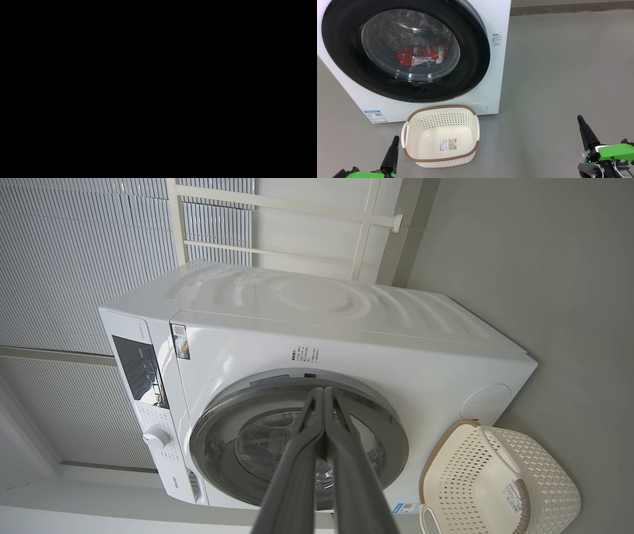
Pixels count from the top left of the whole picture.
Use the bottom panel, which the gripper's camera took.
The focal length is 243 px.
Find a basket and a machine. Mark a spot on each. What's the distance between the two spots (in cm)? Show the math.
Basket: at (475, 484), depth ≈ 61.8 cm
Machine: at (347, 341), depth ≈ 43.0 cm
Difference across the image ≈ 49.9 cm
Depth difference = 61.8 − 43.0 = 18.8 cm
Distance = √(difference across the image² + depth difference²) = √(49.9² + 18.8²) = 53.3 cm
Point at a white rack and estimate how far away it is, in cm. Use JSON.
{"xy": [297, 208], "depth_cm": 110.7}
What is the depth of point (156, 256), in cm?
132.7
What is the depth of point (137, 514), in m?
1.816
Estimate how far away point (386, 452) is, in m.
0.546
